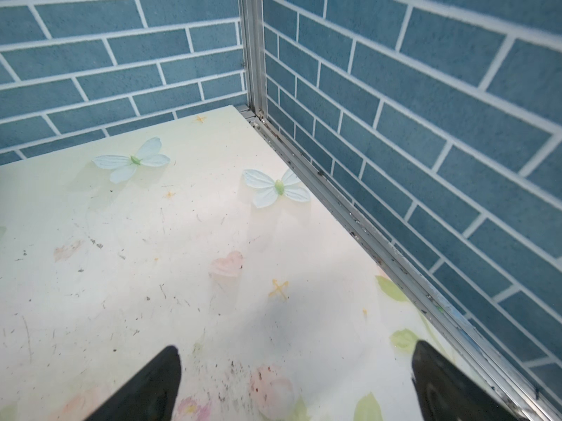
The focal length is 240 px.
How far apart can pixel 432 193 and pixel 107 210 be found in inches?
16.62

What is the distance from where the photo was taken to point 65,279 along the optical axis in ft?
0.90

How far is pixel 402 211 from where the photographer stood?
0.32m

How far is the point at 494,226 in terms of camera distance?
0.22 meters

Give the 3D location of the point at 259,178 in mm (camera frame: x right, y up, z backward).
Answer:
(-33, 46, -385)

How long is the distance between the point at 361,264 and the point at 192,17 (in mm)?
474

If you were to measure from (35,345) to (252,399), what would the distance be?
21.4 centimetres

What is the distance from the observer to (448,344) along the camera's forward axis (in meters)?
0.23

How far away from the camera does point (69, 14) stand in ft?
1.19

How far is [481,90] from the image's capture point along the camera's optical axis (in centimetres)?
19.8

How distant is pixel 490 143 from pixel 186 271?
33.1 centimetres

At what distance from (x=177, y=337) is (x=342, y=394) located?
16.5 centimetres

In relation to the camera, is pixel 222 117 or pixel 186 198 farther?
pixel 222 117

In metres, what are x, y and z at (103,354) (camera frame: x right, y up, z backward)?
(-0.167, -0.127, -0.227)

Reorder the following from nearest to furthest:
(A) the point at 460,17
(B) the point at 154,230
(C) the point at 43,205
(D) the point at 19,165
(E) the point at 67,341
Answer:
1. (A) the point at 460,17
2. (E) the point at 67,341
3. (B) the point at 154,230
4. (C) the point at 43,205
5. (D) the point at 19,165

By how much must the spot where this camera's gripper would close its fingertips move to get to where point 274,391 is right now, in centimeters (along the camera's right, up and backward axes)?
(-0.9, -9.8, -11.5)

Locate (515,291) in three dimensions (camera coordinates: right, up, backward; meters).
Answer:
(0.240, -0.077, -0.228)

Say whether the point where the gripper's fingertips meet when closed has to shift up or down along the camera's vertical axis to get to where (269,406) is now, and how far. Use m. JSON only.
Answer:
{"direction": "down", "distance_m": 0.105}

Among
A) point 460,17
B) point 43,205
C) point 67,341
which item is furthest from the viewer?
point 43,205

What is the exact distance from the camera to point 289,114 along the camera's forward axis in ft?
1.62

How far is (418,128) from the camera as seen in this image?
0.26 meters

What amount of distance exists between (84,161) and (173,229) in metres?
0.22

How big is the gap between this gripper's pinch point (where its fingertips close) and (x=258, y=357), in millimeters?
155

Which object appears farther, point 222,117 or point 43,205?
point 222,117

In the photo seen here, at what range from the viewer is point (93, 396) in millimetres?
206

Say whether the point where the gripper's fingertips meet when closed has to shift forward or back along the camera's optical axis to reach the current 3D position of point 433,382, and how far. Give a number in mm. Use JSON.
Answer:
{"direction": "back", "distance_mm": 21}

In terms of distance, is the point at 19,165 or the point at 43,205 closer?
the point at 43,205
